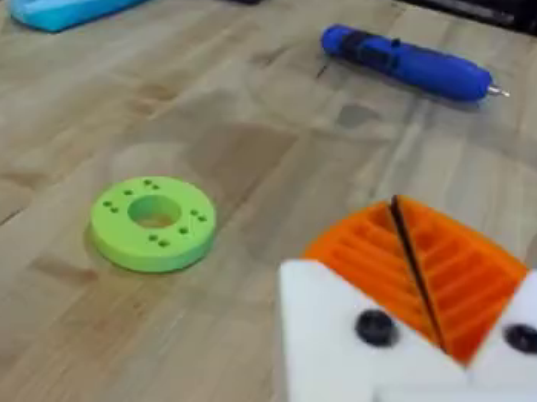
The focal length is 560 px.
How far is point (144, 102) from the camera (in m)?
0.562
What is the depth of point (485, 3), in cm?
167.0
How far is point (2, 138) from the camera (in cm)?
48.2
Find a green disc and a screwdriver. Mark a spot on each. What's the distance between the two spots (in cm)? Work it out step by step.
Green disc: at (152, 214), depth ≈ 42.0 cm
Screwdriver: at (448, 75), depth ≈ 63.0 cm
Gap across the image ≈ 33.2 cm
Depth gap = 63.0 − 42.0 = 21.0 cm
Total distance = √(gap across the image² + depth gap²) = √(33.2² + 21.0²) = 39.3 cm
